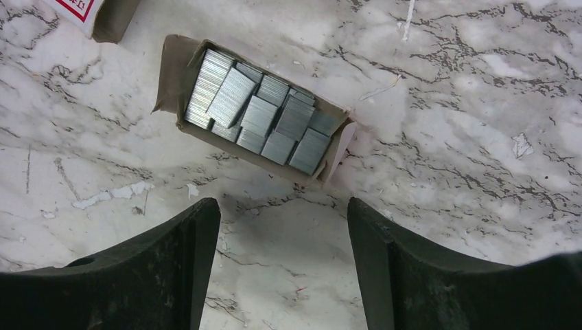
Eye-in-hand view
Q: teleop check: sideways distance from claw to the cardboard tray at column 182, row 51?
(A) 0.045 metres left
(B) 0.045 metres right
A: (A)
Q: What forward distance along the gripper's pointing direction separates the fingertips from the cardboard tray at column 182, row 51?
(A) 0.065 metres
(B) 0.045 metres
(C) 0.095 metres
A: (B)
